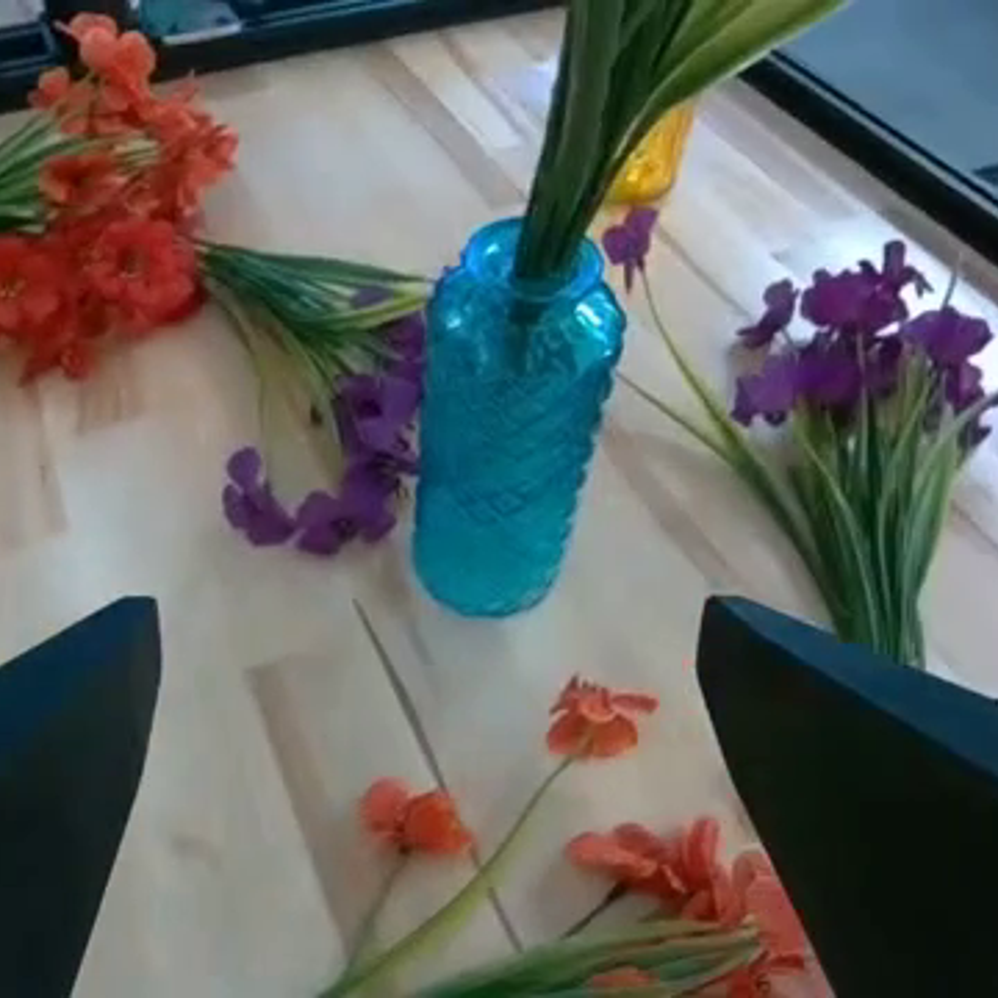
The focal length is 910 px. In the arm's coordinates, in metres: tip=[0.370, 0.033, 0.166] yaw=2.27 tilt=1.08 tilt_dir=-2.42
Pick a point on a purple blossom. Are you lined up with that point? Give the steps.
Purple blossom: pixel (256, 514)
Spot straight below the gripper: (435, 989)
Error right in the image ≈ -0.059 m
Error up in the image ≈ 0.157 m
Image right, in the arm's axes = (cos(yaw), sin(yaw)) = (cos(2.27), sin(2.27)) = (-0.644, 0.765)
Image up, in the arm's axes = (-sin(yaw), cos(yaw)) = (-0.765, -0.644)
Move = error right × image right + error up × image up = -0.059 × (-0.644, 0.765) + 0.157 × (-0.765, -0.644) = (-0.082, -0.146) m
New position = tip + move = (0.370, 0.033) + (-0.082, -0.146) = (0.288, -0.113) m
Distance to move = √((-0.082)² + (-0.146)²) = 0.167 m
Lined up (within 0.02 m)? 0.167 ≥ 0.02, so no
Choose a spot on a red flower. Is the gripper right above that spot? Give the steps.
Red flower: pixel (597, 724)
Spot straight below the gripper: (435, 989)
Error right in the image ≈ 0.051 m
Error up in the image ≈ 0.067 m
Image right, in the arm's axes = (cos(yaw), sin(yaw)) = (cos(2.27), sin(2.27)) = (-0.644, 0.765)
Image up, in the arm's axes = (-sin(yaw), cos(yaw)) = (-0.765, -0.644)
Move = error right × image right + error up × image up = 0.051 × (-0.644, 0.765) + 0.067 × (-0.765, -0.644) = (-0.084, -0.004) m
New position = tip + move = (0.370, 0.033) + (-0.084, -0.004) = (0.286, 0.029) m
Distance to move = √((-0.084)² + (-0.004)²) = 0.084 m
Lined up (within 0.02 m)? 0.084 ≥ 0.02, so no
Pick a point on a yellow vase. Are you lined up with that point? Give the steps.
Yellow vase: pixel (658, 164)
Spot straight below the gripper: (435, 989)
Error right in the image ≈ 0.131 m
Error up in the image ≈ 0.372 m
Image right, in the arm's axes = (cos(yaw), sin(yaw)) = (cos(2.27), sin(2.27)) = (-0.644, 0.765)
Image up, in the arm's axes = (-sin(yaw), cos(yaw)) = (-0.765, -0.644)
Move = error right × image right + error up × image up = 0.131 × (-0.644, 0.765) + 0.372 × (-0.765, -0.644) = (-0.369, -0.139) m
New position = tip + move = (0.370, 0.033) + (-0.369, -0.139) = (0.001, -0.106) m
Distance to move = √((-0.369)² + (-0.139)²) = 0.394 m
Lined up (within 0.02 m)? 0.394 ≥ 0.02, so no
